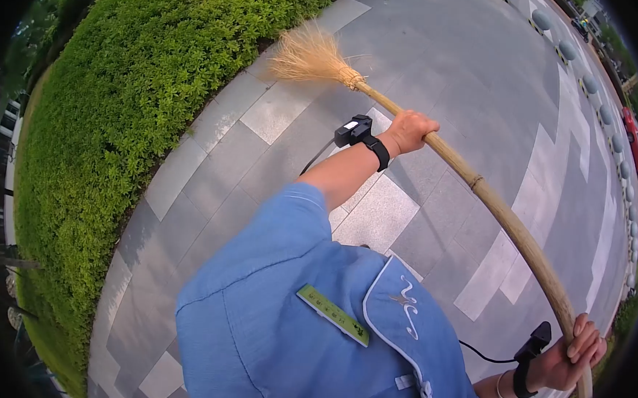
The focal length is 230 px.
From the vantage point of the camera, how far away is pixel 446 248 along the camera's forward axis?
125.0 cm

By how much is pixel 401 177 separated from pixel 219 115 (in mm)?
1268

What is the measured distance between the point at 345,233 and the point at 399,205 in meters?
0.363

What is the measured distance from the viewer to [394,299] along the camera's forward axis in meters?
0.193

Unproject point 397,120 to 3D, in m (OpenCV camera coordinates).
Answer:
(0.146, -0.146, 0.382)

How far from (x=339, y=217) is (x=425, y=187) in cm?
56.5

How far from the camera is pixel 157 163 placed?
1.352m

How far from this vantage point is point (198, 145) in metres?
1.351

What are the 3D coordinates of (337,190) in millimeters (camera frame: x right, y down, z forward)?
(25, -12, 311)

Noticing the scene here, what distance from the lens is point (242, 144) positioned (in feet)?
4.378

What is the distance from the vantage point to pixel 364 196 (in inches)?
49.91

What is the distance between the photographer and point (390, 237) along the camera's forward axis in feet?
4.130

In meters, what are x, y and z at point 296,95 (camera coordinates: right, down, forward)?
(-0.148, -0.677, 1.351)

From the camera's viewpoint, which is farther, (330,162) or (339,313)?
(330,162)

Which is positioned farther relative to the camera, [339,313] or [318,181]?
[318,181]

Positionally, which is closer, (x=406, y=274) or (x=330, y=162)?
(x=406, y=274)

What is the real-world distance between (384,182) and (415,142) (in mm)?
934

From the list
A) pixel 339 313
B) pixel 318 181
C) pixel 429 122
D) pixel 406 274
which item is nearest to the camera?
pixel 339 313

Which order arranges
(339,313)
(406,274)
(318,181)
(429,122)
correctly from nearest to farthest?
1. (339,313)
2. (406,274)
3. (318,181)
4. (429,122)

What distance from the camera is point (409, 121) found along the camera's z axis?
1.169 feet

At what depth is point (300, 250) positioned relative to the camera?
0.556ft

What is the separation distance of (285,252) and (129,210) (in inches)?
78.82

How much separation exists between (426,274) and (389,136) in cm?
115.6
